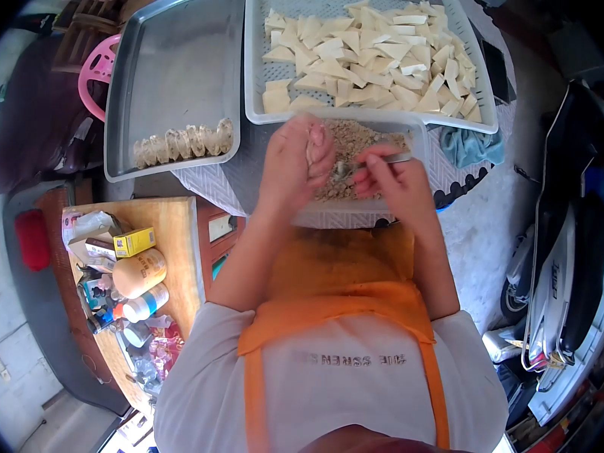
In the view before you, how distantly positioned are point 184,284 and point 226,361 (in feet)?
1.61

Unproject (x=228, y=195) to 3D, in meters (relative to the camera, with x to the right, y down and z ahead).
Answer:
(-0.133, -0.057, 0.404)

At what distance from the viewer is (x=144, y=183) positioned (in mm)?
1161

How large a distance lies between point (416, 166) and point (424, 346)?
20.0 centimetres

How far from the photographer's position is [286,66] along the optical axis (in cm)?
34.3

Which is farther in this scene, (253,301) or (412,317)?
(253,301)

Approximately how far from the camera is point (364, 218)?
1.312ft

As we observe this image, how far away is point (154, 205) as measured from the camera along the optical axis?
55.9 centimetres

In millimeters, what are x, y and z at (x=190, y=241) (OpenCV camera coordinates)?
(-304, 40, 584)

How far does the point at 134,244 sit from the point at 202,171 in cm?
29.6

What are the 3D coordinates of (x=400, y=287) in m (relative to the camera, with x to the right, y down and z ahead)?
(0.144, 0.087, 0.306)

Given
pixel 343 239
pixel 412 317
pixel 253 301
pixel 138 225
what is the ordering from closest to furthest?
pixel 412 317 → pixel 253 301 → pixel 343 239 → pixel 138 225

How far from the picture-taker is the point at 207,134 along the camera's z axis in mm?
351

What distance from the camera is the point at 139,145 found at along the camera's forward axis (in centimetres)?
35.6

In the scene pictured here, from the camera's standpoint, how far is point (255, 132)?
0.38 metres

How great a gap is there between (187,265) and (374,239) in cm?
49.5

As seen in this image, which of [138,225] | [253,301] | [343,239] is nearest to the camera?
[253,301]

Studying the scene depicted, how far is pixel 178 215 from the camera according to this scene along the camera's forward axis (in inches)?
22.20

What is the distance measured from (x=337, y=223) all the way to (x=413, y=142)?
0.620ft

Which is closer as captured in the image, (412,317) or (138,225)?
(412,317)

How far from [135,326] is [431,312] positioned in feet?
2.79

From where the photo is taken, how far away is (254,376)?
17.5cm
